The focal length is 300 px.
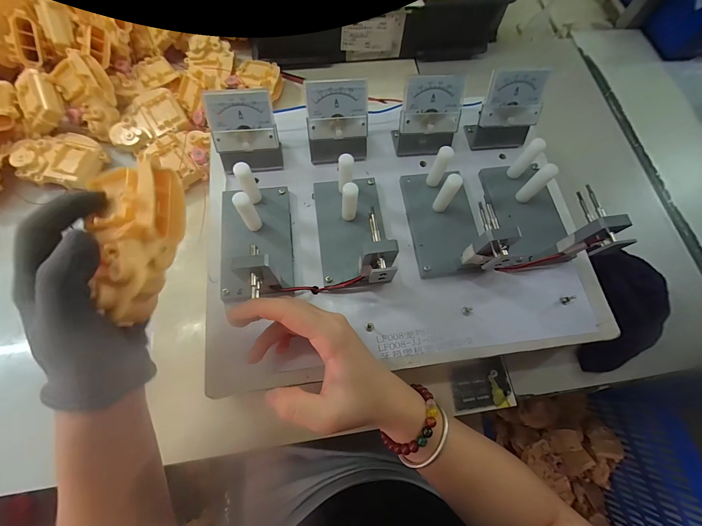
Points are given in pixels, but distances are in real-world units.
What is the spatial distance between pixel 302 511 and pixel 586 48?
88.7 cm

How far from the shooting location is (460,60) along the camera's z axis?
1.706 ft

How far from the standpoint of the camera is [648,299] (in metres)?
0.33

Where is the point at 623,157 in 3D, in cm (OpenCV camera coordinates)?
(42.0, -16.2, 46.2)

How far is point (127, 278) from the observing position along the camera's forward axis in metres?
0.18

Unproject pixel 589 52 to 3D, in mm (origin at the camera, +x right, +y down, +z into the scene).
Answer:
(433, -382, 546)

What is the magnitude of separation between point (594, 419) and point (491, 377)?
81.5cm

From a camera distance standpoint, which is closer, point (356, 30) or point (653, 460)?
point (356, 30)

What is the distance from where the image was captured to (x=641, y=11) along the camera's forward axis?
553 millimetres

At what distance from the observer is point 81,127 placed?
1.324ft

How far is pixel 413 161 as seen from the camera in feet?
1.18

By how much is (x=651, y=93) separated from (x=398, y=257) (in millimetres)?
666

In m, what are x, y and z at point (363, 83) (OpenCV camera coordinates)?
(0.013, -0.180, 0.301)

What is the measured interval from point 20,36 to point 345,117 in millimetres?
440

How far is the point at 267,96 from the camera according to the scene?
0.29m

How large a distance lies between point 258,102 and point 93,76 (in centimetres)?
26.6

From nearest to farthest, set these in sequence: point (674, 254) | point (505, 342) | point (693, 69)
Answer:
1. point (505, 342)
2. point (674, 254)
3. point (693, 69)

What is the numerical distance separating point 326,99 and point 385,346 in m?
0.25

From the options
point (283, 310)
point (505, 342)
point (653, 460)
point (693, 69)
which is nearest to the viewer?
point (283, 310)

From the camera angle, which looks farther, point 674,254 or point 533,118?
point 674,254

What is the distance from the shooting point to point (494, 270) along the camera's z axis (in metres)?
0.32

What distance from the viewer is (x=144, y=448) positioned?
0.23 meters
